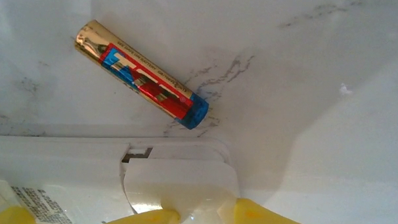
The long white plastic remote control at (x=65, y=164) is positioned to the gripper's left.
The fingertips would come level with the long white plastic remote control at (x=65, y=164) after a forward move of 0.01 metres.
